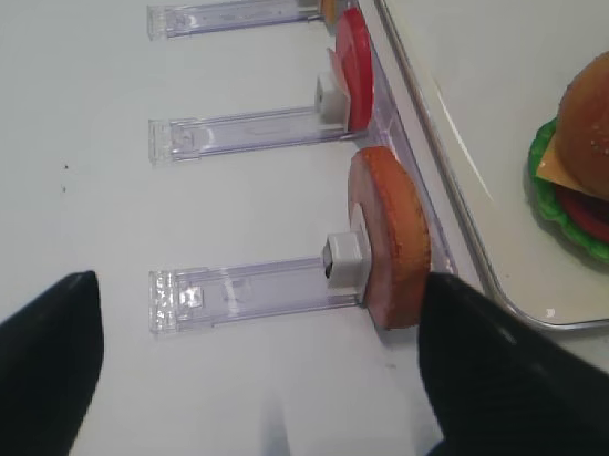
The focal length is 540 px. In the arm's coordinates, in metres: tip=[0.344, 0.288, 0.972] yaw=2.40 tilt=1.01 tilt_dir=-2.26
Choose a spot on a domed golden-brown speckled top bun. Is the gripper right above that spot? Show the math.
Domed golden-brown speckled top bun: pixel (582, 120)
Going straight down, the gripper lands at: (290, 450)
Offset right in the picture ≈ 0.169 m
Offset up in the picture ≈ 0.144 m
Picture right, in the arm's axes = (cos(yaw), sin(yaw)) = (cos(2.40), sin(2.40)) = (-0.737, 0.675)
Picture up, in the arm's axes = (-sin(yaw), cos(yaw)) = (-0.675, -0.737)
Move = offset right × picture right + offset up × picture up = 0.169 × (-0.737, 0.675) + 0.144 × (-0.675, -0.737) = (-0.222, 0.008) m
Goal = tip + move = (0.344, 0.288) + (-0.222, 0.008) = (0.122, 0.296) m
Distance to move = √((-0.222)² + 0.008²) = 0.222 m
Lined up (within 0.02 m)? 0.222 ≥ 0.02, so no
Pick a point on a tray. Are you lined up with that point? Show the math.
Tray: pixel (494, 18)
Going straight down, the gripper lands at: (290, 450)
Offset right in the picture ≈ 0.186 m
Offset up in the picture ≈ 0.315 m
Picture right, in the arm's axes = (cos(yaw), sin(yaw)) = (cos(2.40), sin(2.40)) = (-0.737, 0.675)
Picture up, in the arm's axes = (-sin(yaw), cos(yaw)) = (-0.675, -0.737)
Move = offset right × picture right + offset up × picture up = 0.186 × (-0.737, 0.675) + 0.315 × (-0.675, -0.737) = (-0.350, -0.107) m
Goal = tip + move = (0.344, 0.288) + (-0.350, -0.107) = (-0.006, 0.181) m
Distance to move = √((-0.350)² + (-0.107)²) = 0.366 m
Lined up (within 0.02 m)? 0.366 ≥ 0.02, so no
